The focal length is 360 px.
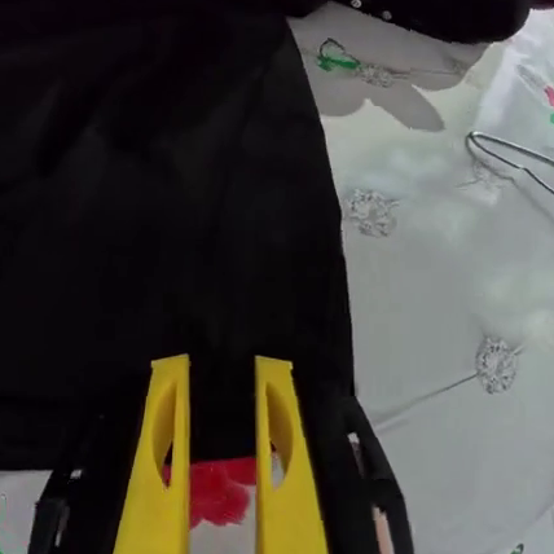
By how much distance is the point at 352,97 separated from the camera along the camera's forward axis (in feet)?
0.852

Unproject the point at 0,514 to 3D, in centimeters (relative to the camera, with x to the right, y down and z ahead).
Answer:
(-13.9, 11.5, 12.0)

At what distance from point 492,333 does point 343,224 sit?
11.2cm

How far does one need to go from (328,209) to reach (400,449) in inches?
5.38

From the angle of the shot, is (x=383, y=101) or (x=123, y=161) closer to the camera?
(x=123, y=161)

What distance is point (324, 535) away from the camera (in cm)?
5.8

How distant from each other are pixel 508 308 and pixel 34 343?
280 mm

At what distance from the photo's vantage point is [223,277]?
0.187 meters

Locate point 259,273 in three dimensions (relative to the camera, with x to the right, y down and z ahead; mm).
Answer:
(-9, -2, 190)

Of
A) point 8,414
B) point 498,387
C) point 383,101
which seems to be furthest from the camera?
point 383,101

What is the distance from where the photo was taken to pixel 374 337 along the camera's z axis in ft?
0.626

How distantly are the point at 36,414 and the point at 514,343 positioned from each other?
0.280m

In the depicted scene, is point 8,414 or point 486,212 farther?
point 486,212

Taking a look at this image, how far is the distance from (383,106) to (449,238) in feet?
0.363

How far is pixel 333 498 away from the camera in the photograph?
0.216 ft

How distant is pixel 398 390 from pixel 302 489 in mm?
130

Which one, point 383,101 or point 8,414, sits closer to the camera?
point 8,414

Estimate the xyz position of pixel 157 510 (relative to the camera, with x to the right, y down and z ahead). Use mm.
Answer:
(-23, 45, 58)

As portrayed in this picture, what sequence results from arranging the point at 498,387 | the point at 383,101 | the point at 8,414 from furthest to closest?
the point at 383,101, the point at 498,387, the point at 8,414

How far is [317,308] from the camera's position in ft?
0.620

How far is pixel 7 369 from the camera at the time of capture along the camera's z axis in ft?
0.486

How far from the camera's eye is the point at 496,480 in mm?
173

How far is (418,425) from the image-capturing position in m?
0.177
